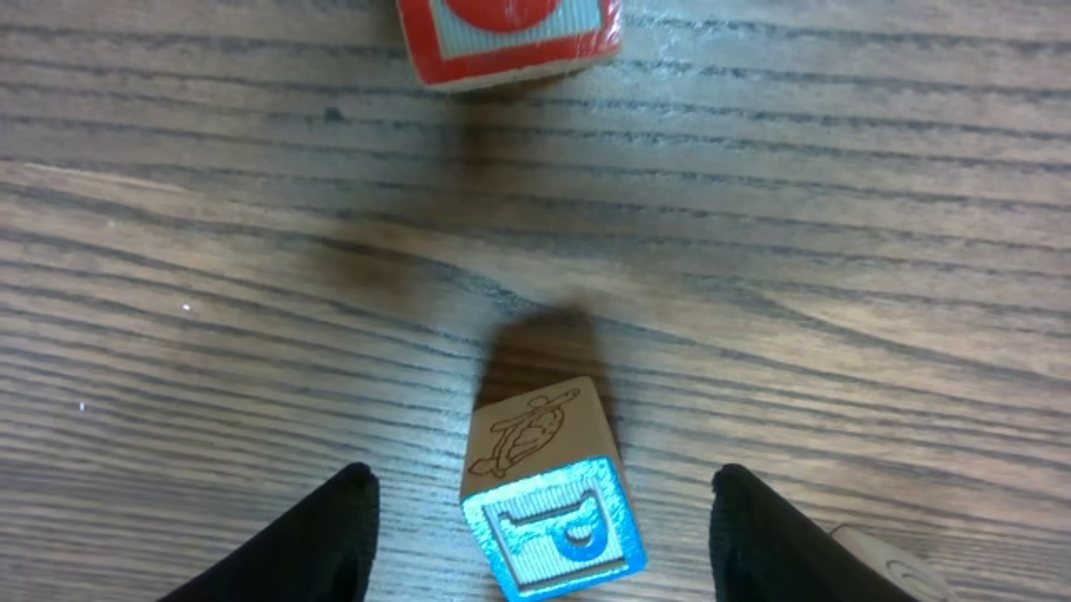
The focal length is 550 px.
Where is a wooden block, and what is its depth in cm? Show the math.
Location: (544, 490)
Edges: (465, 517), (622, 470)
Size in pixels = √((622 - 465)² + (517 - 470)²) = 164 px
Real size ≈ 3.1 cm
Depth = focal length × real size / size in pixels = 550 × 3.1 / 164 = 10.4 cm
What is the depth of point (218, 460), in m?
0.130
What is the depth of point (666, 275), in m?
0.117
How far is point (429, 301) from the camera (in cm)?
11.8
